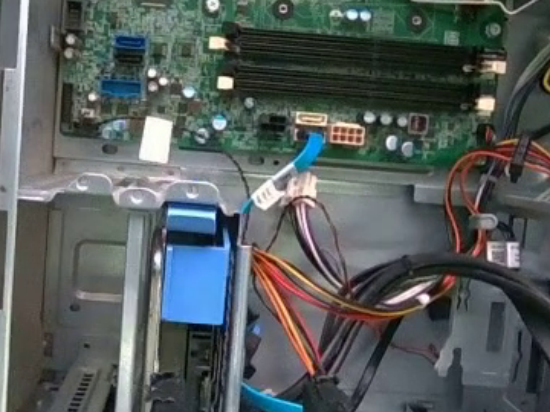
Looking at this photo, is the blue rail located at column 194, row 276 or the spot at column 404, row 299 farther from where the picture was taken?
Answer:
spot at column 404, row 299
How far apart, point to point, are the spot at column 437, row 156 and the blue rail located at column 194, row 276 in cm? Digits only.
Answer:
20.1
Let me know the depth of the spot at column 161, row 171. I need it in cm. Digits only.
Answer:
33.1
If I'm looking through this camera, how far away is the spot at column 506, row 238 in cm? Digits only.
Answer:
33.1
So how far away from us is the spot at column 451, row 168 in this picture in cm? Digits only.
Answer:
36.1
